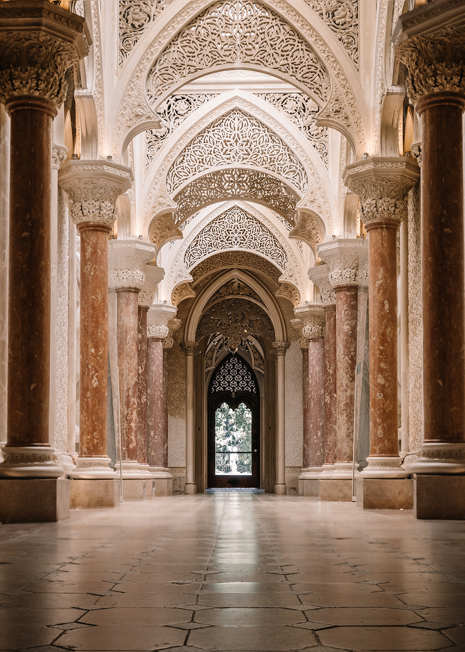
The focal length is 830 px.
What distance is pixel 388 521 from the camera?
23.9 ft

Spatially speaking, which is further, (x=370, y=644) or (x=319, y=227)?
(x=319, y=227)

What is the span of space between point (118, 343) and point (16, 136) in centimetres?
730

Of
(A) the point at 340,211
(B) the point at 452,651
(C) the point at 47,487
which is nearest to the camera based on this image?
(B) the point at 452,651

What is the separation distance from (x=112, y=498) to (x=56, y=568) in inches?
256

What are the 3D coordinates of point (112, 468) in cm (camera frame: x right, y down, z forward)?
(-156, 185, 1075)

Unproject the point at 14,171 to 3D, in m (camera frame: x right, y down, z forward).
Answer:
(-1.86, -1.32, 7.08)

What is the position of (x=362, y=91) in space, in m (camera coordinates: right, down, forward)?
(1.72, -3.10, 10.95)

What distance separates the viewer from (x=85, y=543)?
5.06 metres

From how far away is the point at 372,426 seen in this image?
10.1 metres

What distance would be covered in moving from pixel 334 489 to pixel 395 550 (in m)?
9.30

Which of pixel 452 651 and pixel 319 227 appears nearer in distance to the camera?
pixel 452 651

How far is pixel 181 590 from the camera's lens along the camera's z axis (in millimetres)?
3100

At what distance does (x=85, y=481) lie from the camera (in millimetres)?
10047

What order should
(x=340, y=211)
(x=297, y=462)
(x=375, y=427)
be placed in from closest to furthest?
(x=375, y=427), (x=340, y=211), (x=297, y=462)

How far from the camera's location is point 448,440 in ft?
23.4

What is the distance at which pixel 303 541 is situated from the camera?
528 cm

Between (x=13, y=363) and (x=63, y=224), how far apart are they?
4528 millimetres

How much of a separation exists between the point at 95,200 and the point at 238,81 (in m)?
5.40

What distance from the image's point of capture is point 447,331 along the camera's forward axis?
7.17m

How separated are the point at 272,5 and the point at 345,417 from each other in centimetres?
636

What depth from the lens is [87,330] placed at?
33.9ft

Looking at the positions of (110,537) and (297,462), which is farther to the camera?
(297,462)
